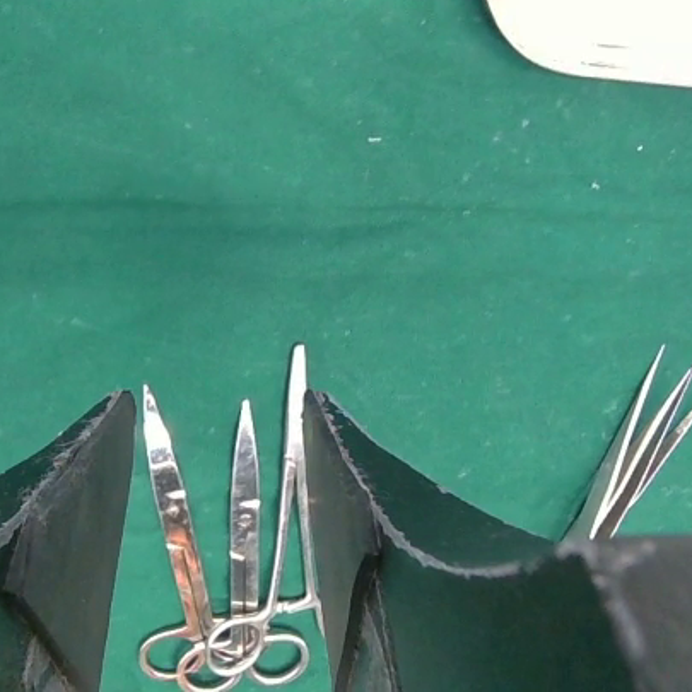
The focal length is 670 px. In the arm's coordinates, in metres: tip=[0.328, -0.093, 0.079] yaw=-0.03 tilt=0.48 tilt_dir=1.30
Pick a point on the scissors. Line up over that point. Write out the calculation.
Scissors: at (631, 465)
Where the gripper would land: (202, 290)
Gap right in the image ≈ 0.165 m
Gap up in the image ≈ -0.080 m
Image right, in the arm's axes = (cos(yaw), sin(yaw)) = (cos(-0.03), sin(-0.03)) = (1.000, -0.030)
Image up, in the arm's axes = (-sin(yaw), cos(yaw)) = (0.030, 1.000)
Move = gap right × image right + gap up × image up = 0.165 × (1.000, -0.030) + (-0.080) × (0.030, 1.000) = (0.163, -0.085) m
Goal = tip + move = (0.328, -0.093) + (0.163, -0.085) = (0.491, -0.178) m
Distance to move = √(0.163² + (-0.085)²) = 0.184 m
Lined up before the move (within 0.02 m)? 0.184 ≥ 0.02, so no
